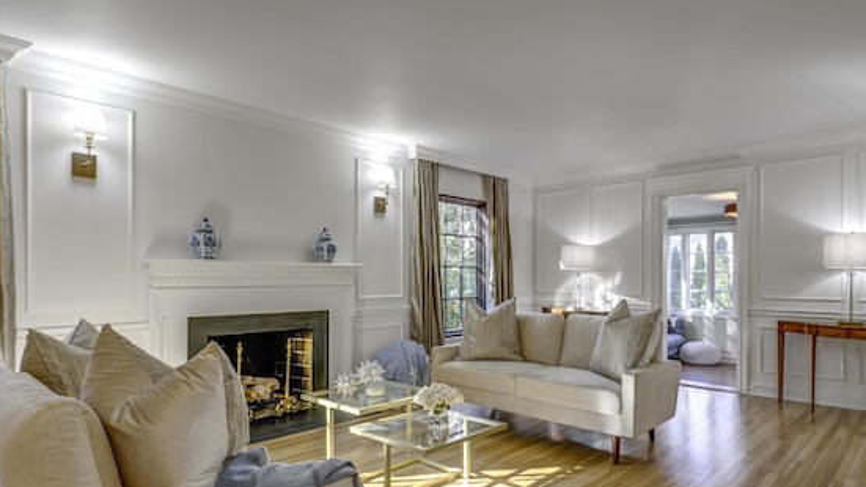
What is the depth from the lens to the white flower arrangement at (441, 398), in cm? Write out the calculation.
Opposite edges: (413, 400), (463, 395)
Actual size across the view ≈ 28.6 cm
Size in pixels = √((463 − 413)² + (400 − 395)²) = 50 px
Focal length ≈ 540 px
Depth = focal length × actual size / size in pixels = 540 × 28.6 / 50 = 308.9 cm
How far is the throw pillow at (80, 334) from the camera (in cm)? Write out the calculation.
Opposite edges: (90, 322), (73, 346)
Actual size across the view ≈ 11.4 cm
Size in pixels = √((90 − 73)² + (346 − 322)²) = 29 px
Depth = focal length × actual size / size in pixels = 540 × 11.4 / 29 = 212.3 cm
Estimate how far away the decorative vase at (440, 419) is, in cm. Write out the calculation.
Opposite edges: (439, 404), (438, 440)
Actual size across the view ≈ 21.3 cm
Size in pixels = √((439 − 438)² + (440 − 404)²) = 36 px
Depth = focal length × actual size / size in pixels = 540 × 21.3 / 36 = 319.5 cm
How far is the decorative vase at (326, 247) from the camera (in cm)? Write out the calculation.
Opposite edges: (325, 227), (325, 262)
Actual size across the view ≈ 30.4 cm
Size in pixels = 262 − 227 = 35 px
Depth = focal length × actual size / size in pixels = 540 × 30.4 / 35 = 469.0 cm
